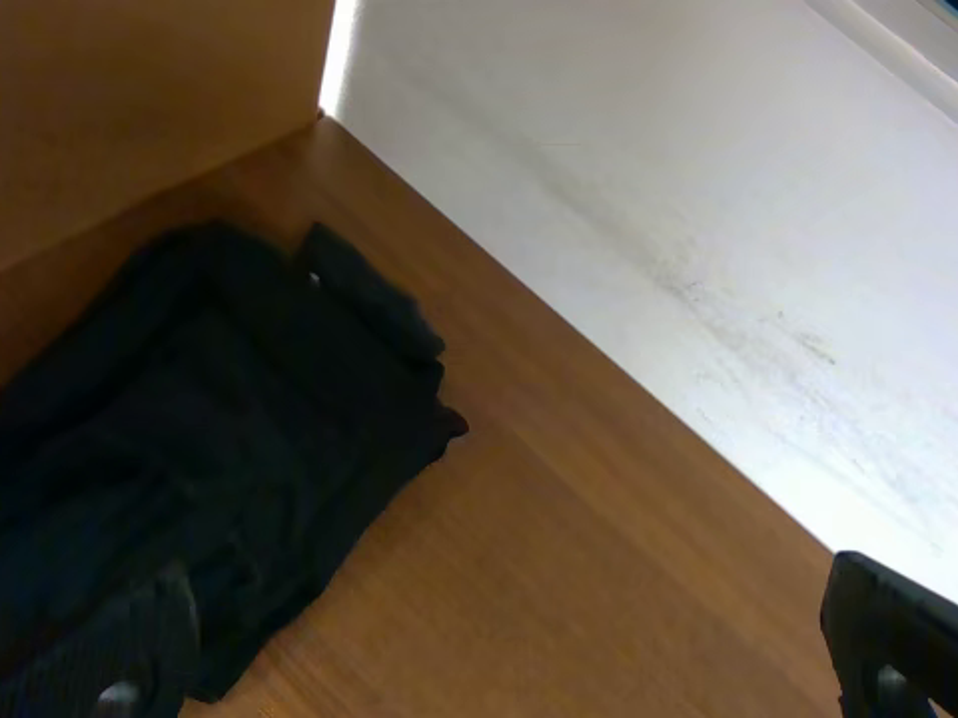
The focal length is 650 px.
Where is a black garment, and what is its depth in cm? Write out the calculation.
Position in the image: (204, 439)
Edge pixels: (40, 357), (304, 606)
Size in the image = √((304 - 40)² + (606 - 357)²) = 363 px
Actual size ≈ 23.3 cm
Distance from the camera = focal length × actual size / size in the image = 650 × 23.3 / 363 = 41.7 cm
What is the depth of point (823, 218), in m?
0.477
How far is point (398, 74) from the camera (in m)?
0.625
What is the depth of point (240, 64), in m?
0.562
